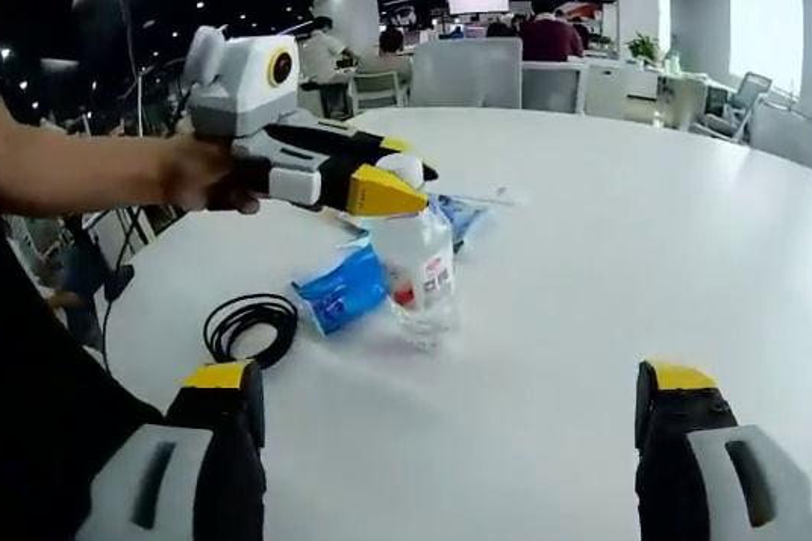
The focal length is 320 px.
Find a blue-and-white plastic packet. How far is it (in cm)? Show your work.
Location: (340, 288)
Endpoints: (332, 268), (362, 316)
Apparent span = √((362 - 332)² + (316 - 268)²) = 57 px
Actual span ≈ 6.2 cm
Distance from the camera = focal length × actual span / apparent span = 320 × 6.2 / 57 = 34.8 cm
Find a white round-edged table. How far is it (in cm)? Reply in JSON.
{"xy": [643, 264], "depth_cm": 35.4}
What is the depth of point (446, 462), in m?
0.198
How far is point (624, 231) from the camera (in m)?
0.417
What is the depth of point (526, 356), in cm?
27.6
